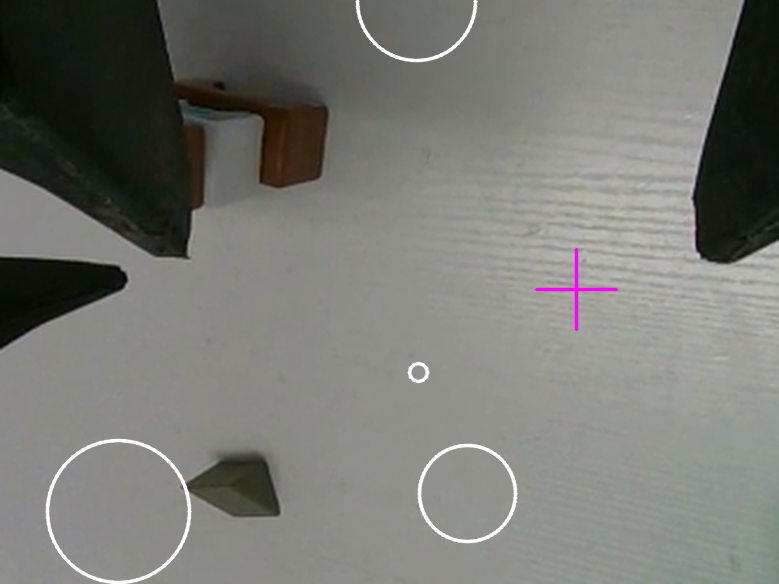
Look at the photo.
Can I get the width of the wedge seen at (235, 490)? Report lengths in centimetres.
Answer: around 2.7 cm
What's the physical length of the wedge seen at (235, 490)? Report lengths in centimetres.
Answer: around 4.0 cm
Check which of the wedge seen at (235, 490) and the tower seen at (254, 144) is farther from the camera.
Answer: the wedge
